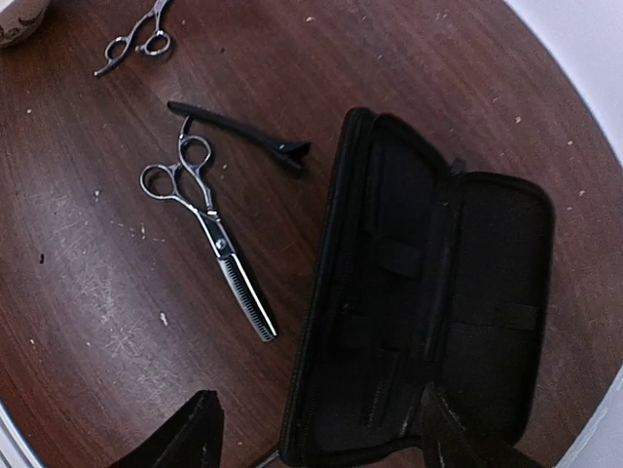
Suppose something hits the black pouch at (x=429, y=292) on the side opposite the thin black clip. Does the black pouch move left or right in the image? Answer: left
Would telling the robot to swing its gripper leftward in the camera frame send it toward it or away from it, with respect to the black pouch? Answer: away from it
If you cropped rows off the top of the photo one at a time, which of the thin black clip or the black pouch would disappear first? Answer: the thin black clip
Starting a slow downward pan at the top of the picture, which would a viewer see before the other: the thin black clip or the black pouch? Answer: the thin black clip
